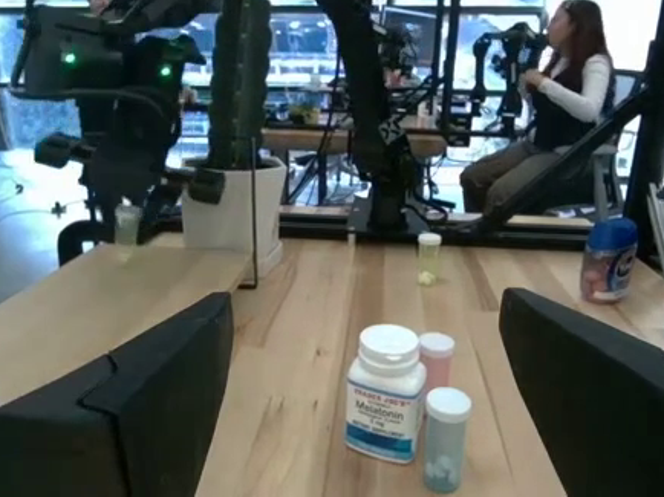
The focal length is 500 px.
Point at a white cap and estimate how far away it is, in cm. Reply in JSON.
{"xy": [447, 402], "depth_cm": 29.7}
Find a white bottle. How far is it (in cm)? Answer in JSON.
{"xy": [386, 375], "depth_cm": 31.4}
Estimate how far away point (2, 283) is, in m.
2.60
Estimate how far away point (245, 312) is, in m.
0.54
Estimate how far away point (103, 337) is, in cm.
40.7
